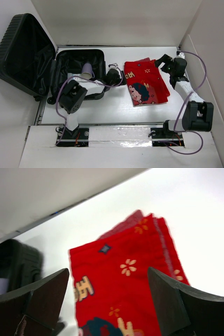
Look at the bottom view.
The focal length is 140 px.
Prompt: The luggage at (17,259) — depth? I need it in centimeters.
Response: roughly 42.8 cm

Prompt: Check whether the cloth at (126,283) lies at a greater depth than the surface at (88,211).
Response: no

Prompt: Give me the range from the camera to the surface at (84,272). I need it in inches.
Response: roughly 14.8 in

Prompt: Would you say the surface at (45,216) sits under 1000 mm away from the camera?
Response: yes

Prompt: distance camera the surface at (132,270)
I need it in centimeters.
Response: roughly 30.7 cm

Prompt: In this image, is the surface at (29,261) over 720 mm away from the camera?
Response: no

